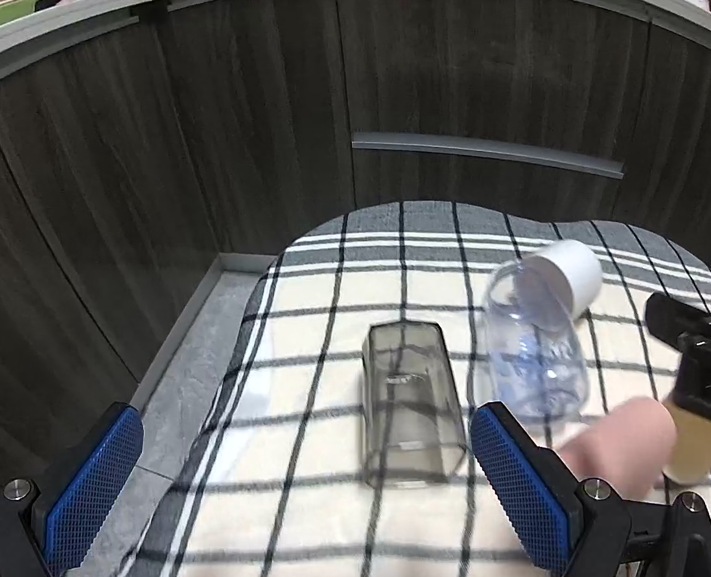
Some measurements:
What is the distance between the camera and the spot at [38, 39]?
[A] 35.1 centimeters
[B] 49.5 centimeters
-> A
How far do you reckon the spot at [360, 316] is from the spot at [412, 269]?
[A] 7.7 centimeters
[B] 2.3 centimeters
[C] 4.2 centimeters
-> A
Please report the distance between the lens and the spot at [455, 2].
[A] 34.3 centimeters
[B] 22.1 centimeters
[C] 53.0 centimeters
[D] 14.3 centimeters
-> C
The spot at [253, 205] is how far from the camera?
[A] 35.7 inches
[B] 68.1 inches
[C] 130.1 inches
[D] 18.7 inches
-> A
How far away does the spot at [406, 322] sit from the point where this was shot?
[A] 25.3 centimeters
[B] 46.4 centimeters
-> A
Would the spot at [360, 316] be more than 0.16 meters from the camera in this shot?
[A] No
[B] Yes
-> B
